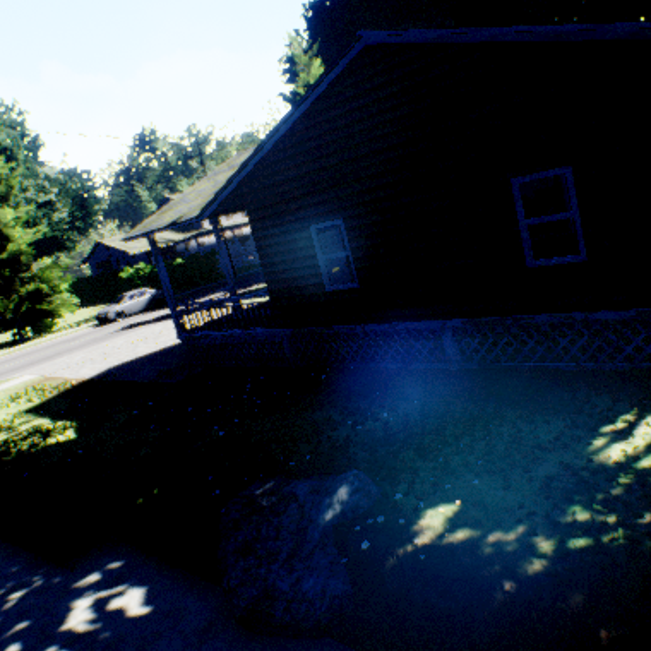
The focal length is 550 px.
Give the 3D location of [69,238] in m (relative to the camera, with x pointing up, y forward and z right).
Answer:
(8.97, 56.97, -25.98)

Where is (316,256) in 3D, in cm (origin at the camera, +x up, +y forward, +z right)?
(167, 1298, -19)

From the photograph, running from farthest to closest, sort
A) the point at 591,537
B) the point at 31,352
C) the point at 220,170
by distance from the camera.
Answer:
the point at 31,352, the point at 220,170, the point at 591,537

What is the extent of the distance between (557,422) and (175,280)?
4766 centimetres

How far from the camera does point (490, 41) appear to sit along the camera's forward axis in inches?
328

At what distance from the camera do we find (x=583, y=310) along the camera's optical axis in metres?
9.23

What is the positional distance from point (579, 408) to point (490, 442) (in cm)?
153

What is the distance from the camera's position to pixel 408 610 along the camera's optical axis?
5927 mm

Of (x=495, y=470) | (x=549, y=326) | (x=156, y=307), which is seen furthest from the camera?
(x=156, y=307)

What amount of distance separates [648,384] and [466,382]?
3.17 metres

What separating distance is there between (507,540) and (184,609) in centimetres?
468

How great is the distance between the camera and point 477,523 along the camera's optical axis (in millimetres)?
6266

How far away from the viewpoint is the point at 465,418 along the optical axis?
8902 mm

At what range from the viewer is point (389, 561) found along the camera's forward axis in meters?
6.21

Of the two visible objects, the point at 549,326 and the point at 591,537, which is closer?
the point at 591,537

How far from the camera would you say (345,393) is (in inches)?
463

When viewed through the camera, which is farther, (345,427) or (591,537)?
(345,427)

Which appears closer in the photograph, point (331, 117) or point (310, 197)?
point (331, 117)

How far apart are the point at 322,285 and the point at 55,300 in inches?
1330

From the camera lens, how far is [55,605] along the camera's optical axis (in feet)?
28.9

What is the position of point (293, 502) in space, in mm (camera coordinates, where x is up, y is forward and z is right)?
(-2361, 7488, -405)

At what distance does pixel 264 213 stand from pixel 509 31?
730 cm

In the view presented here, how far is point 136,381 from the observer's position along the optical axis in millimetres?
18235
